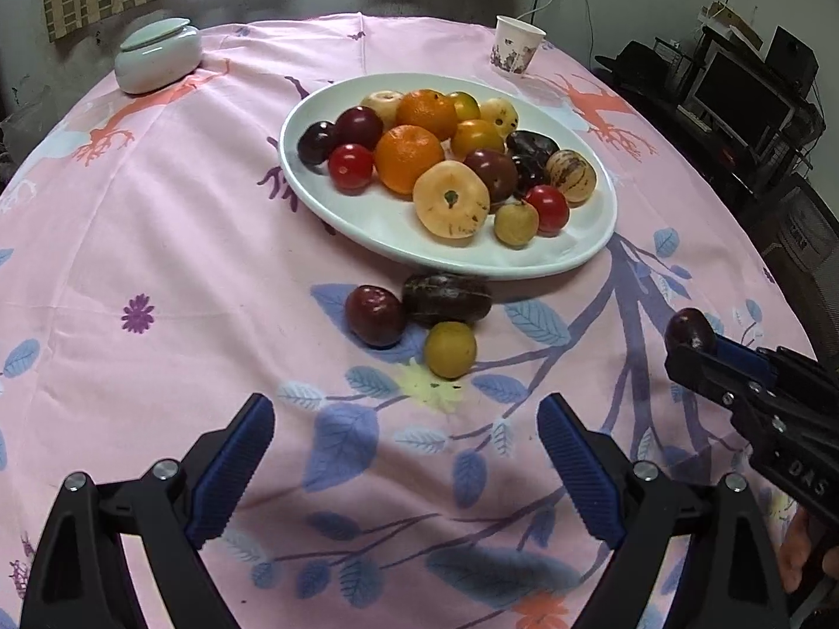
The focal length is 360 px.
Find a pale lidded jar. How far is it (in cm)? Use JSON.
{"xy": [158, 56], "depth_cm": 30.8}
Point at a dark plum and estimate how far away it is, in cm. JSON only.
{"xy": [690, 329], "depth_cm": 13.5}
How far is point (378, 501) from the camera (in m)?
0.135
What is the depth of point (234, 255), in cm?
20.3
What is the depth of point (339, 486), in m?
0.137
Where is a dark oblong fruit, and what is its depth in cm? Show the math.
Position in the image: (446, 298)
Edge pixels: (402, 301), (492, 297)
Span in pixels = √((492 - 402)² + (301 - 297)²) = 90 px
True span ≈ 4.4 cm
Depth = focal length · true span / span in pixels = 360 · 4.4 / 90 = 17.6 cm
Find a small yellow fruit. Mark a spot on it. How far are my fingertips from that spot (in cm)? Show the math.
Where the fingertips would meet: pixel (403, 390), depth ≈ 13.1 cm
Small yellow fruit: pixel (450, 349), depth ≈ 16.3 cm
Forward = object depth - fingertip depth = 16.3 - 13.1 = 3.2 cm
Right of the fingertips ≈ 2.1 cm
Down from the fingertips ≈ -1.0 cm
Total distance = √(forward² + right² + down²) = √(3.2² + 2.1² + (-1.0)²) = 4.0 cm
